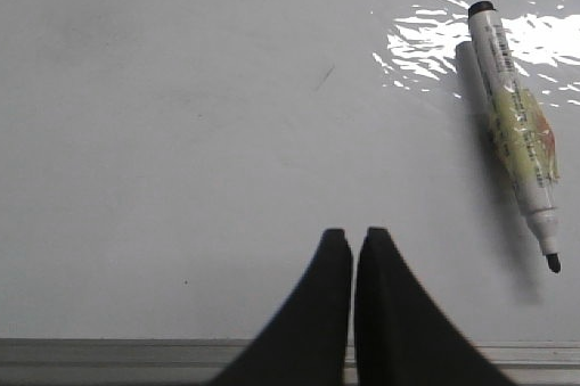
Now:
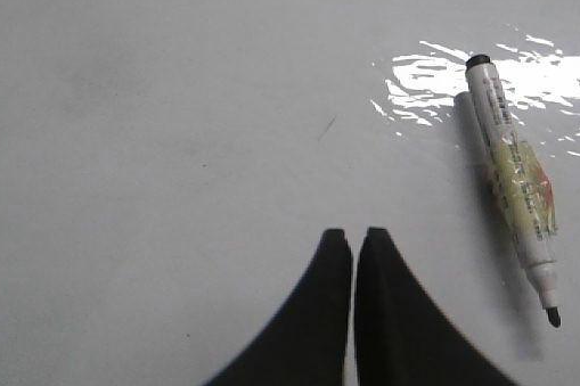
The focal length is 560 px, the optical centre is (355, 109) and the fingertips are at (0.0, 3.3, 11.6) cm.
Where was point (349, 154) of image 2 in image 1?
[347, 104]
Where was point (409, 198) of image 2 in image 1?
[409, 148]
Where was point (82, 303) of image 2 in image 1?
[82, 254]
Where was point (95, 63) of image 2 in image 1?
[86, 10]
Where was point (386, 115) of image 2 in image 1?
[386, 65]
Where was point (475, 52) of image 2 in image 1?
out of view
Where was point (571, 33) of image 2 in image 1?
out of view
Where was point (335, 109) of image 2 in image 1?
[333, 59]
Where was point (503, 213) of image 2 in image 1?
[504, 161]
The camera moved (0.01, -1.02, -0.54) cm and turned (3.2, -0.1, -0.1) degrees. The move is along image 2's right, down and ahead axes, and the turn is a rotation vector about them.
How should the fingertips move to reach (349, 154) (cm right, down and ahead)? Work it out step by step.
Same point in image 1: (347, 104)
Lens distortion: small
Without the rotation = (347, 104) rotated by (-3.2, 0.1, 0.1) degrees = (348, 135)
Shift in y = 135 - 154 = -19 px
Pixels from centre = 135 - 109 = 26 px
Depth = (focal length * move down - pixels from centre * move ahead) / shift = (560 * (-1.02) - 26 * (-0.54)) / (-19) = (-571.2 - (-14.04)) / (-19) = -557.16 / (-19) = 29.3 cm
Right of the camera = (x - centre x) * depth / focal length = (349 - 355) * 29.3 / 560 = -0.3 cm
Down from the camera = (y - centre y) * depth / focal length = (154 - 109) * 29.3 / 560 = 2.4 cm
From the fingertips = (right, down, depth) - fingertips = (-0.3, 2.4, 29.3) - (0.0, 3.3, 11.6) = (-0.3, -0.9, 17.7) cm
Would the fingertips close on that exact spot? no
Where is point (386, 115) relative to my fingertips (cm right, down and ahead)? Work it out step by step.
Same point in image 1: (386, 65)
Lens distortion: small
Without the rotation = (386, 65) rotated by (-3.2, 0.1, 0.1) degrees = (387, 96)
Shift in y = 96 - 115 = -19 px
Pixels from centre = 96 - 109 = -13 px
Depth = (focal length * move down - pixels from centre * move ahead) / shift = (560 * (-1.02) - (-13) * (-0.54)) / (-19) = (-571.2 - 7.02) / (-19) = -578.22 / (-19) = 30.4 cm
Right of the camera = (x - centre x) * depth / focal length = (386 - 355) * 30.4 / 560 = 1.7 cm
Down from the camera = (y - centre y) * depth / focal length = (115 - 109) * 30.4 / 560 = 0.3 cm
From the fingertips = (right, down, depth) - fingertips = (1.7, 0.3, 30.4) - (0.0, 3.3, 11.6) = (1.7, -3.0, 18.8) cm
Would the fingertips close on that exact spot? no
